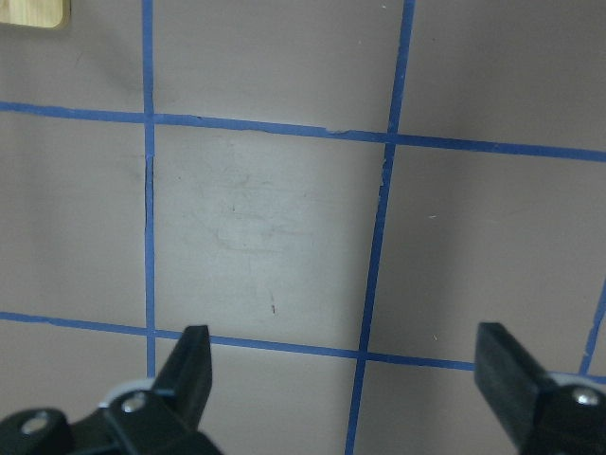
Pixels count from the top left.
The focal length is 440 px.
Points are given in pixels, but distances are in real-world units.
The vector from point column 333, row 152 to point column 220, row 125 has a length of 11.4cm.
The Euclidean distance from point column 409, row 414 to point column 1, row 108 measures 54.3cm.
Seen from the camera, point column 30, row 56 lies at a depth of 42.6cm.
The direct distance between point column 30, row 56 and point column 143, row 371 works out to 35.2cm.
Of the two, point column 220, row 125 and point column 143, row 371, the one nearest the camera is point column 220, row 125.
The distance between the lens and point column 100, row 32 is 41.7cm.
